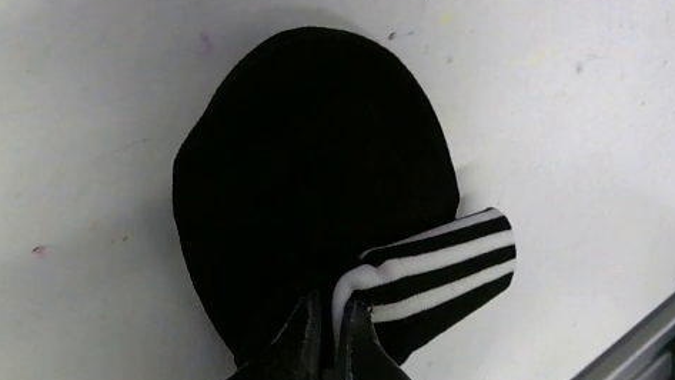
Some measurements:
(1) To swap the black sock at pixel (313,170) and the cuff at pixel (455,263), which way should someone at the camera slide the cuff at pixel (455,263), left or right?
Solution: left
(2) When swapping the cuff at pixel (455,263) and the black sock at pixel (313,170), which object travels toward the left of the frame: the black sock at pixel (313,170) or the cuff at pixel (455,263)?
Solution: the cuff
